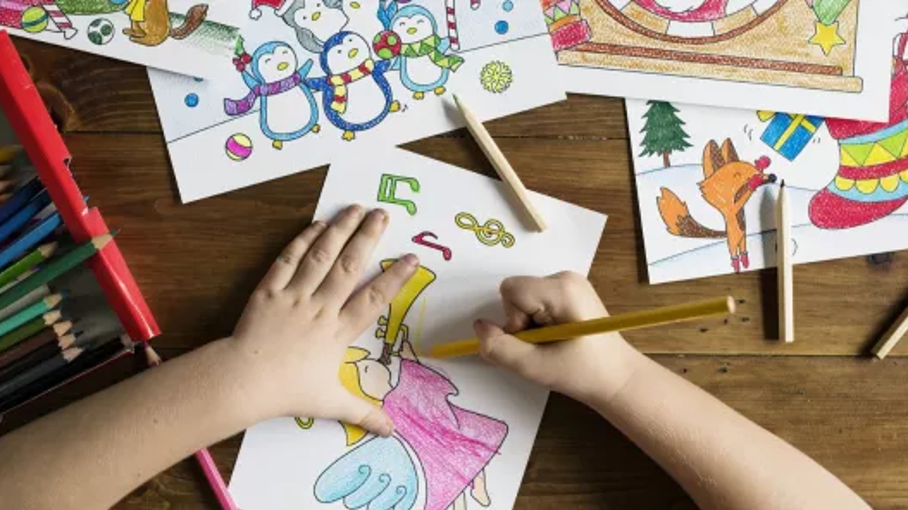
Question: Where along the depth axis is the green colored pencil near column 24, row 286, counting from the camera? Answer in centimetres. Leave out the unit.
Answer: 65.8

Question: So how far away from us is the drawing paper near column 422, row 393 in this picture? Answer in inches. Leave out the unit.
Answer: 28.6

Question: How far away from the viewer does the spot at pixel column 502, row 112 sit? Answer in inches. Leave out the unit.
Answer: 28.0

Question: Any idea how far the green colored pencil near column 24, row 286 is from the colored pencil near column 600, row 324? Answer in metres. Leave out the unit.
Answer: 0.309

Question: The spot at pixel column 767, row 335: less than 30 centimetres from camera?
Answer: no

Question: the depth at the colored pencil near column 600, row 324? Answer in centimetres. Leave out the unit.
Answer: 63.7

